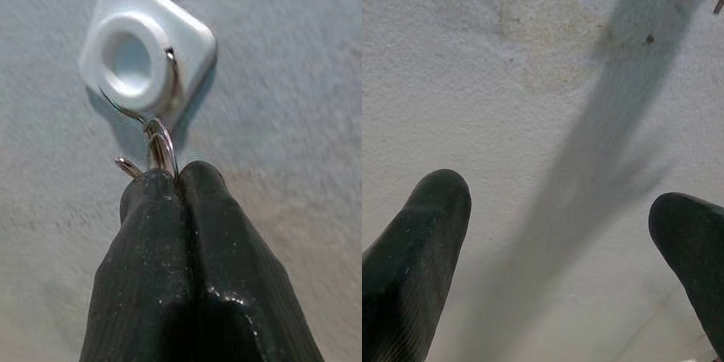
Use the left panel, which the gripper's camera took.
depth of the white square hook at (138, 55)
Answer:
Around 11.4 cm.
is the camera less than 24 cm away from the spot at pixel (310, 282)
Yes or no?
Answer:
Yes.
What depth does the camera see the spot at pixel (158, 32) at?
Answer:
Around 10.7 cm.
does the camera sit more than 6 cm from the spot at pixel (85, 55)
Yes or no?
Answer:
Yes.
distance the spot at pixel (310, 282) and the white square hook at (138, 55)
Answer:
Around 9.2 cm.
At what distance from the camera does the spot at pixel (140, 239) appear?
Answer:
Around 6.5 cm.
